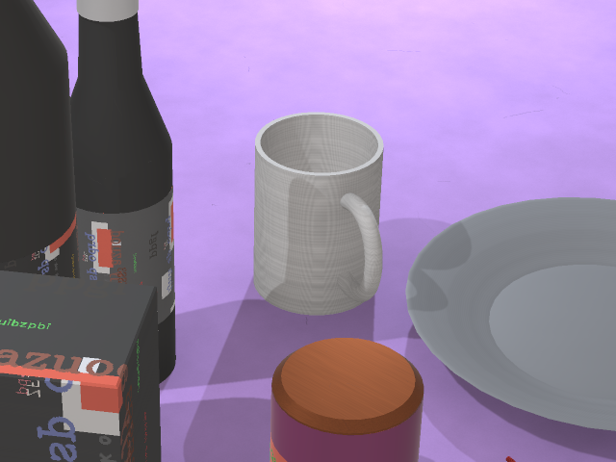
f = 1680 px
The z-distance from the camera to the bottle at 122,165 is 832 mm.
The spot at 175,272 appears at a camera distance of 1007 mm.
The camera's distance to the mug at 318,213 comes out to 936 mm.
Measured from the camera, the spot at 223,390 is 912 mm away.
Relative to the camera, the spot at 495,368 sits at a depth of 920 mm.
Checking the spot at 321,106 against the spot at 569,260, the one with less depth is the spot at 569,260.
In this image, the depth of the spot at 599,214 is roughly 1042 mm.
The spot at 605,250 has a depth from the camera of 1026 mm.
